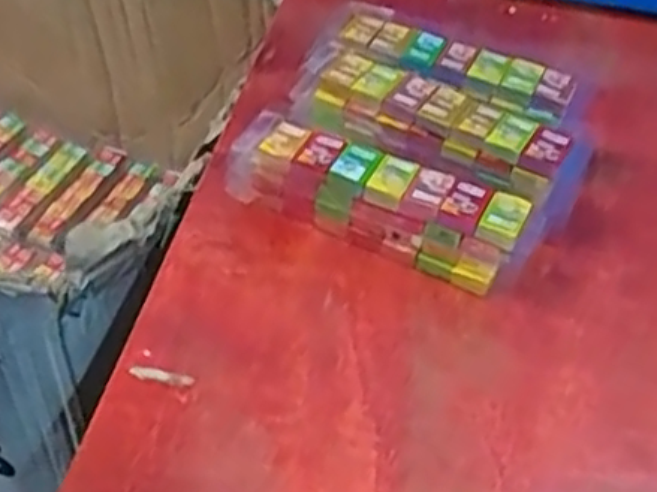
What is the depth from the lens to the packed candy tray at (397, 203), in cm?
39.2
